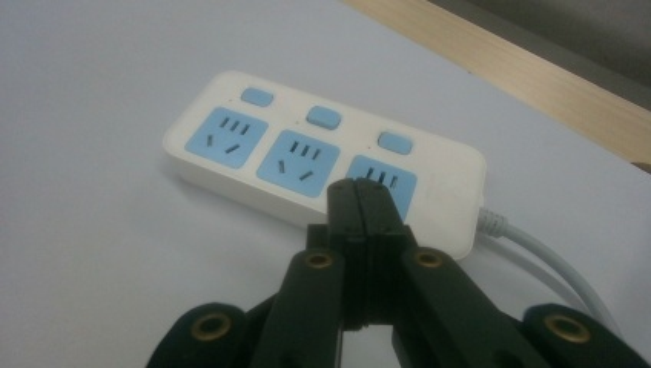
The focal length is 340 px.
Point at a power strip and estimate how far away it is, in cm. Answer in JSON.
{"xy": [264, 141], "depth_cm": 17.9}
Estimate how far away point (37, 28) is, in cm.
26.3
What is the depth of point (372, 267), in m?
0.08
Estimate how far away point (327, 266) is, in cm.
7.2
